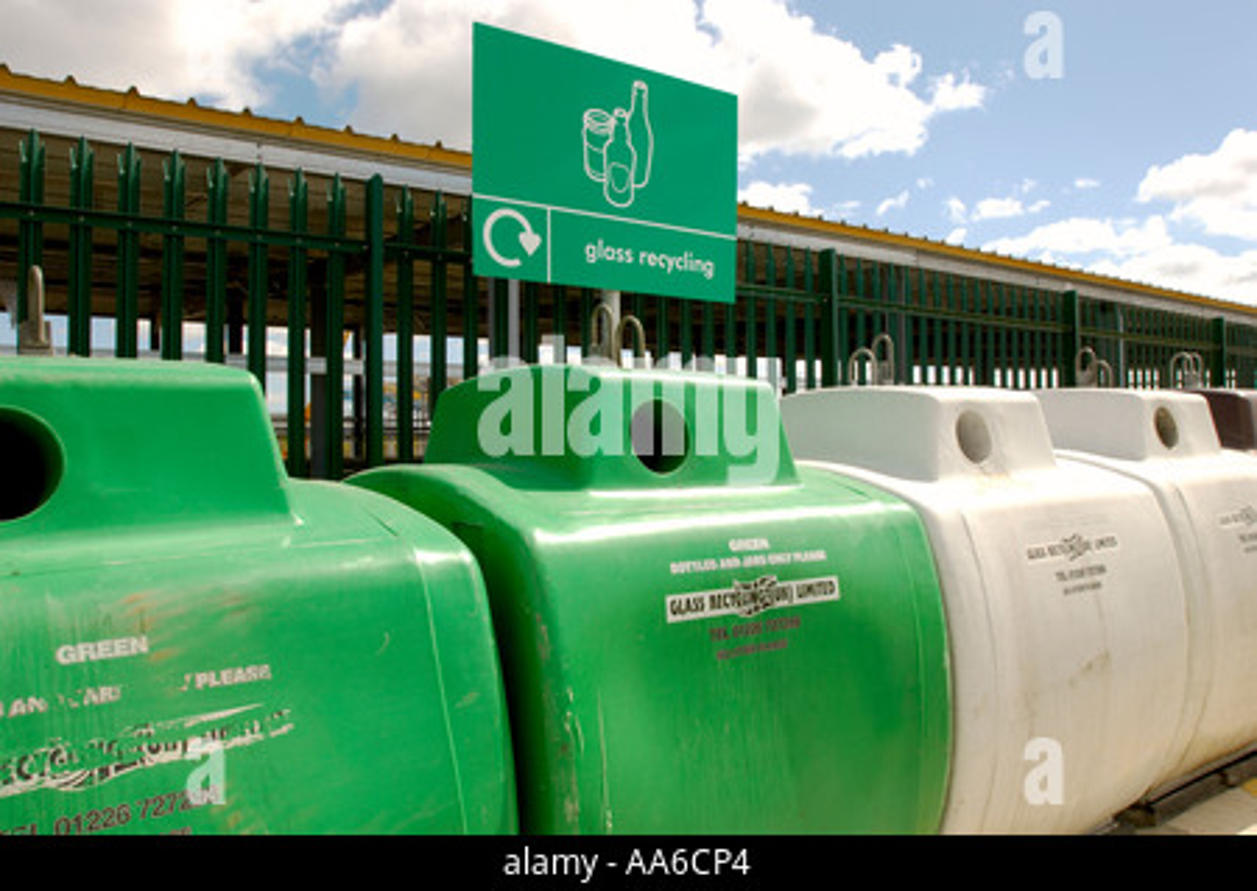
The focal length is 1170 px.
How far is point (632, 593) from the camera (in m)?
2.653
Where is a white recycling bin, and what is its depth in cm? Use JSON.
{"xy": [1023, 599], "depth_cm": 323.6}
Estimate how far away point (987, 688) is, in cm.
311.7
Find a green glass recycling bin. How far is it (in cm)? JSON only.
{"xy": [691, 607], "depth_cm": 271.9}
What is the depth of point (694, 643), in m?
2.718
